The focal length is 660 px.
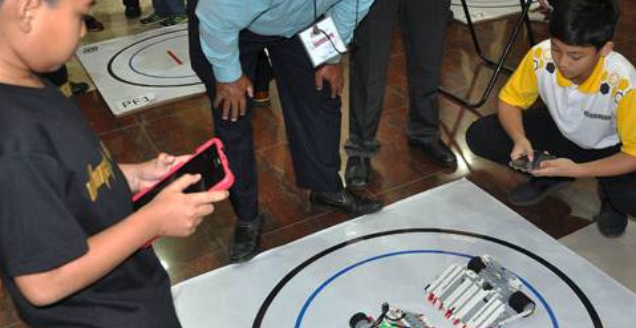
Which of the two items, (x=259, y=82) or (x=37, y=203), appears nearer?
(x=37, y=203)

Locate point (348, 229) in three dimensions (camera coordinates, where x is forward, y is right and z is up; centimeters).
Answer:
(230, 11, -23)

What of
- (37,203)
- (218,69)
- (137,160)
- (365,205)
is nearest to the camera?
(37,203)

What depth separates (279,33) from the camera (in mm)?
1940

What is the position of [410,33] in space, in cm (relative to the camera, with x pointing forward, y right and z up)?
(250, 36, 50)

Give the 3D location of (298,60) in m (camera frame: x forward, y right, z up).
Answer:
(2.03, -0.06, 0.32)

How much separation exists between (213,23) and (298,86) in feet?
1.47

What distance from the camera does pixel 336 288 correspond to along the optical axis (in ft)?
6.66

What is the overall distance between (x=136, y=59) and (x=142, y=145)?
3.37ft

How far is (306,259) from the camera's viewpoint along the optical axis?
7.12 feet

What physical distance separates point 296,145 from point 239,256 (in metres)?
0.42

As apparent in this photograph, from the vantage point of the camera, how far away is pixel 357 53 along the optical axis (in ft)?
8.03

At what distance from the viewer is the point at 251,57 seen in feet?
6.54

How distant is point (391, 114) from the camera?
311 centimetres

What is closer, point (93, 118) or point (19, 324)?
point (19, 324)

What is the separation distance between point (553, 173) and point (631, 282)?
1.37 feet

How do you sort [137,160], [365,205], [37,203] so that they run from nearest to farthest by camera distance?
[37,203] → [365,205] → [137,160]

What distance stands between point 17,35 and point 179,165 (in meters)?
0.44

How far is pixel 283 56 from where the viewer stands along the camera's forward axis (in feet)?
6.72

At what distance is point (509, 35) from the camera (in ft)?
13.1

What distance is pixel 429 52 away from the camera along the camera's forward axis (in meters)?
2.52

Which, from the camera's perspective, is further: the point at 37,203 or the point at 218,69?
the point at 218,69

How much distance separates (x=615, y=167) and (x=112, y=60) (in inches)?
110
